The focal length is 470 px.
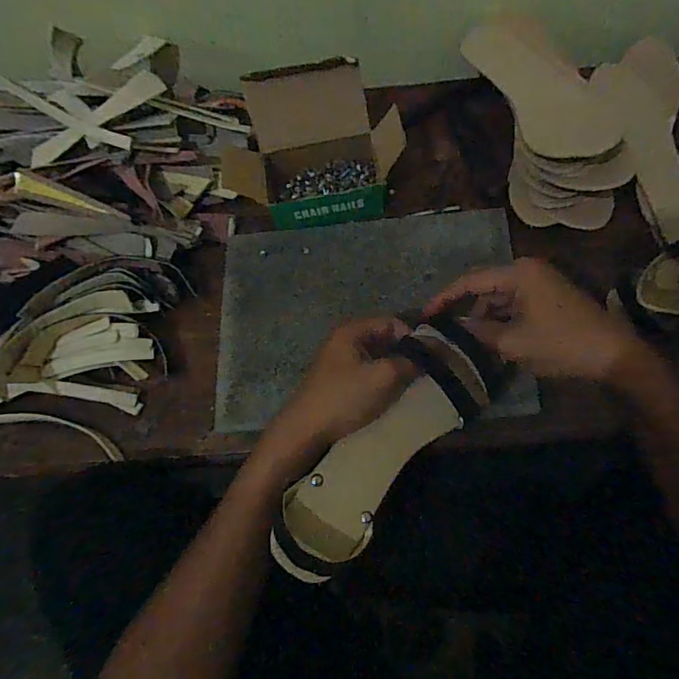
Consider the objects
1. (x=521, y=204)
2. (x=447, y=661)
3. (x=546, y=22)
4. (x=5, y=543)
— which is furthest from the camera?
(x=546, y=22)

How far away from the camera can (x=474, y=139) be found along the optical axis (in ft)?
1.714

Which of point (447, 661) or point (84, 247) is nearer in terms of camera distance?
point (447, 661)

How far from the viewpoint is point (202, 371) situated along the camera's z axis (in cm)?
49.2

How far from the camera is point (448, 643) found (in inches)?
13.40

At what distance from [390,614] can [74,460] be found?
12.35 inches

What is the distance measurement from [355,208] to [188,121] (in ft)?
0.701

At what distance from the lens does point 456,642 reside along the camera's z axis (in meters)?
0.340

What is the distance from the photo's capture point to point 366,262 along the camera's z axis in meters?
0.482

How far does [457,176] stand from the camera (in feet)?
1.698

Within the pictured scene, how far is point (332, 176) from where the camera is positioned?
0.527 m

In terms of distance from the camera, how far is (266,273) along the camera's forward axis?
491 mm

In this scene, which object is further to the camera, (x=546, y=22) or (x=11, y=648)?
(x=546, y=22)

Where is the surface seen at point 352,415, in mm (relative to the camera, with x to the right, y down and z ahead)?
(11, 53, 324)

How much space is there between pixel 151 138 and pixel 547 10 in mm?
458

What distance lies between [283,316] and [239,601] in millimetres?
253

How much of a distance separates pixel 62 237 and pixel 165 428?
22.1 cm

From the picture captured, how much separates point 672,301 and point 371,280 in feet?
0.893

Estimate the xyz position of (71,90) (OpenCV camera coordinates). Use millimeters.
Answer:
(-276, -258, 545)

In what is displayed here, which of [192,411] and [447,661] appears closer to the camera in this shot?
[447,661]

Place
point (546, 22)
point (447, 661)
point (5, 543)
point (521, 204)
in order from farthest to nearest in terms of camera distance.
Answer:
point (546, 22), point (521, 204), point (5, 543), point (447, 661)

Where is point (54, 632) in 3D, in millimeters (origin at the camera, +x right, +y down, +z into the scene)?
(-210, 219, 364)

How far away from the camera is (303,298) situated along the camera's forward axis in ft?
1.553
